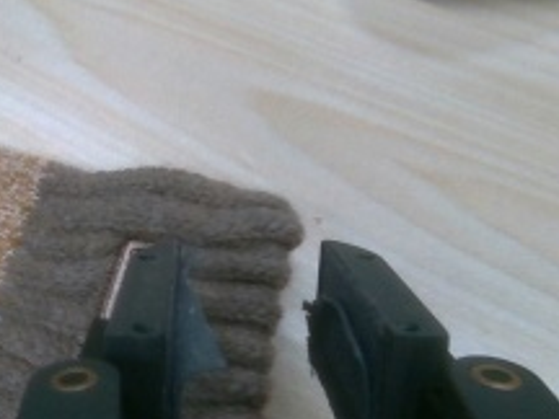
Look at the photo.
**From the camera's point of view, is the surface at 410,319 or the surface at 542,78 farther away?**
surface at 542,78

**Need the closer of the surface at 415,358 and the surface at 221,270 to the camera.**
surface at 415,358

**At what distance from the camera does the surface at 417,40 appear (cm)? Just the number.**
17.3

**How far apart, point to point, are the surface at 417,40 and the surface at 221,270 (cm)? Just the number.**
10.0

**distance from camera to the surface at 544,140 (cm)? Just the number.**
16.3

